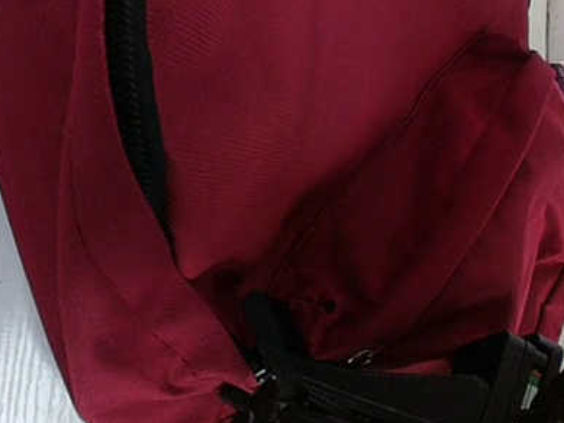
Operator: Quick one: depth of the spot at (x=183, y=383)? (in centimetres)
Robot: Approximately 15 cm.
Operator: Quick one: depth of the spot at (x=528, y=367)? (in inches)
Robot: Estimated at 6 in.
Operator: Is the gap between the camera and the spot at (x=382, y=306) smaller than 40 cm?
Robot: yes
